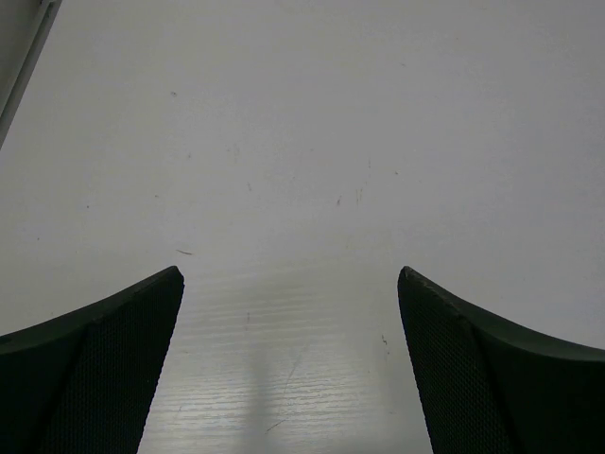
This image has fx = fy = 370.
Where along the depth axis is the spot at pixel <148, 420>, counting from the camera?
20.7 cm
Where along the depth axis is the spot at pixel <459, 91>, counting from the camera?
31.1 cm
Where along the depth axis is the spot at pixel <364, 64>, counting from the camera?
33.7 cm
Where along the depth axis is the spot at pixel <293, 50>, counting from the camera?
35.5 cm
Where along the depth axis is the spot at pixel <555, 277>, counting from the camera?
22.7 cm
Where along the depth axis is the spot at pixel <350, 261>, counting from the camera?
24.4 cm
